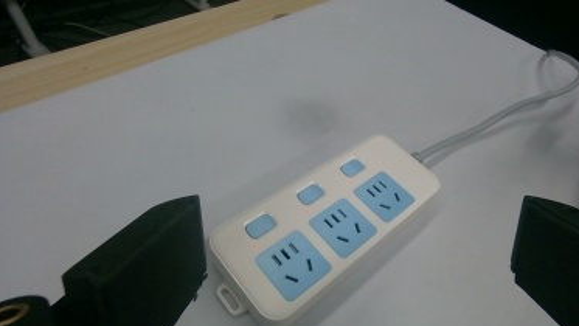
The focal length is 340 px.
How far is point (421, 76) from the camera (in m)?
0.403
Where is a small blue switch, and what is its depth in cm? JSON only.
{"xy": [351, 168], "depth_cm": 25.5}
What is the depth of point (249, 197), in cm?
26.0
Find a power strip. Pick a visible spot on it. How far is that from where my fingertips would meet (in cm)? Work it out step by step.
Where the fingertips would meet: at (356, 208), depth ≈ 11.4 cm
Power strip: at (292, 244), depth ≈ 20.9 cm
Forward = object depth − fingertip depth = 20.9 − 11.4 = 9.5 cm
Right of the fingertips ≈ -3.1 cm
Down from the fingertips ≈ 2.8 cm
Total distance = √(forward² + right² + down²) = √(9.5² + (-3.1)² + 2.8²) = 10.4 cm
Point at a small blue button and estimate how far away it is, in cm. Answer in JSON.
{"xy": [263, 224], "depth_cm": 21.5}
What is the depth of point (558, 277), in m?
0.077
